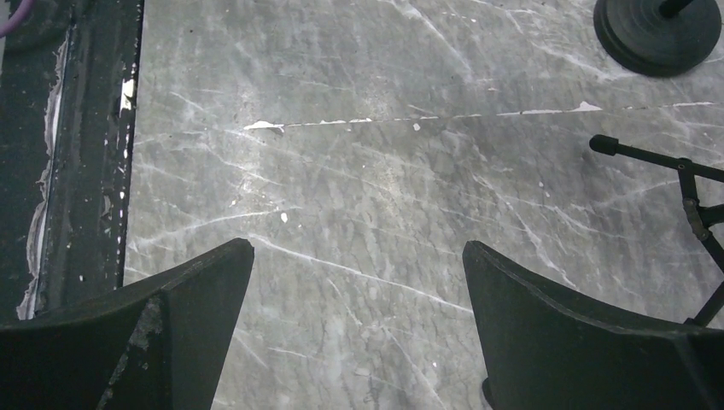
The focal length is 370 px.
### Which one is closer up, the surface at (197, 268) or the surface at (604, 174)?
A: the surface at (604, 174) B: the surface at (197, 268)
B

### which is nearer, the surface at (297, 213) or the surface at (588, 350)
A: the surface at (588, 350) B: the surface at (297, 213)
A

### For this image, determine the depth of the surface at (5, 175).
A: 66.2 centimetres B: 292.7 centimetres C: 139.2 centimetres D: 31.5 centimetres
D

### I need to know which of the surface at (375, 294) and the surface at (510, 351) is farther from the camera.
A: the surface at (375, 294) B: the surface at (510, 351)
A

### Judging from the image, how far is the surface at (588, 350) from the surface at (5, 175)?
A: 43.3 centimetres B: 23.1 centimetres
A

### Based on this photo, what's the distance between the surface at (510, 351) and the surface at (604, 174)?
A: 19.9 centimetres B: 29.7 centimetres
B

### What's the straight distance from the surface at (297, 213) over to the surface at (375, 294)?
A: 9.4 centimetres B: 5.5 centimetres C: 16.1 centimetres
A

